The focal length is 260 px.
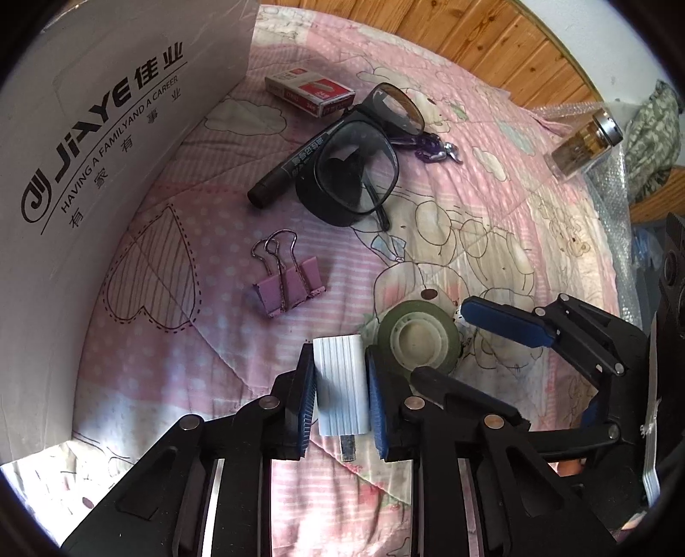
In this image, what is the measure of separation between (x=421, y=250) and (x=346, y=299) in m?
0.064

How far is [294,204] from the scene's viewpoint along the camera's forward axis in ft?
0.485

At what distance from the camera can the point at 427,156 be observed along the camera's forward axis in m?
0.196

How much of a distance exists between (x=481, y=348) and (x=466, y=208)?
114 millimetres

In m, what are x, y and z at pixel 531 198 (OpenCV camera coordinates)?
(0.245, -0.109, 0.257)

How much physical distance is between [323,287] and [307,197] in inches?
2.09

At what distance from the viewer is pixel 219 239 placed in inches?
5.03

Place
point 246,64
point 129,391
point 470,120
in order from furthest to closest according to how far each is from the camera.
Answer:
1. point 470,120
2. point 246,64
3. point 129,391

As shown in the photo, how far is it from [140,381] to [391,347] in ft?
0.422

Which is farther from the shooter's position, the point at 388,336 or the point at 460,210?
the point at 460,210

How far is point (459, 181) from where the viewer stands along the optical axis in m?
0.204

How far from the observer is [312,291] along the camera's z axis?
13.3 cm

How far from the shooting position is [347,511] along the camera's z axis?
10.3 centimetres

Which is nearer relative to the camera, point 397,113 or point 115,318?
point 115,318

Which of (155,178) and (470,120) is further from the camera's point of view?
(470,120)

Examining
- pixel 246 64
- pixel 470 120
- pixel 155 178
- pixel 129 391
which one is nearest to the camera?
pixel 129 391

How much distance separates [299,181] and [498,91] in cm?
58.5

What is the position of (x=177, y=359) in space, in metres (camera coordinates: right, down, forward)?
(-0.076, 0.036, 0.104)

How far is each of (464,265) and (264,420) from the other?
16.4 cm

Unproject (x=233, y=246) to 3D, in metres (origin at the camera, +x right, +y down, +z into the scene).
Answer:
(-0.055, -0.020, 0.129)

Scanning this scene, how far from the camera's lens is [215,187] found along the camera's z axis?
5.32 inches

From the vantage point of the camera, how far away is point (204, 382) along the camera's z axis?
0.106 meters

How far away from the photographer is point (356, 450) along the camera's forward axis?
0.117 metres
